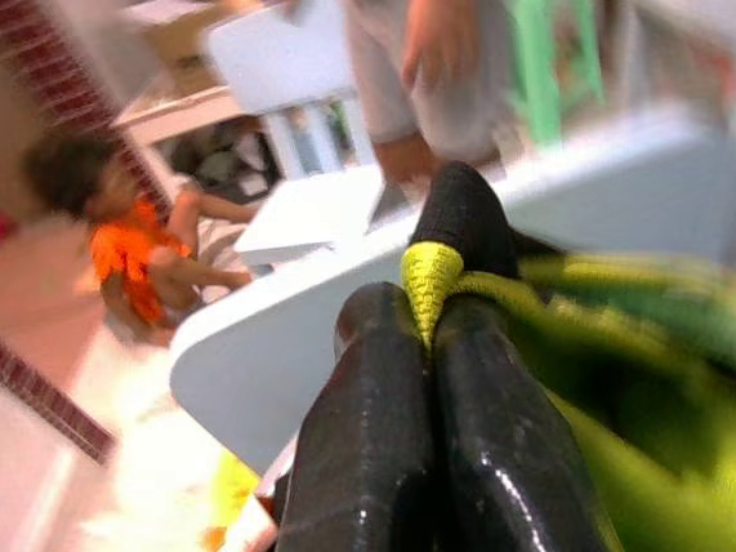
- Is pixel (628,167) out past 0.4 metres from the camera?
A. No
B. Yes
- A
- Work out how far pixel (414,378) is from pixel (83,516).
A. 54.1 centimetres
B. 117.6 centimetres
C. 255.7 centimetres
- B
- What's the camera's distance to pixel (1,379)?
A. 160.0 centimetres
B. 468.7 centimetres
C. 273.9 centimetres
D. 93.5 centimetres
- D
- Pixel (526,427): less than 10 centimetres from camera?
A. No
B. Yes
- B
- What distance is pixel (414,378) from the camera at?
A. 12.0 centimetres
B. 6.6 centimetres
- B
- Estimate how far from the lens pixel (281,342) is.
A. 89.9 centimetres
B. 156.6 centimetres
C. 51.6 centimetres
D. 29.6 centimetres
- D
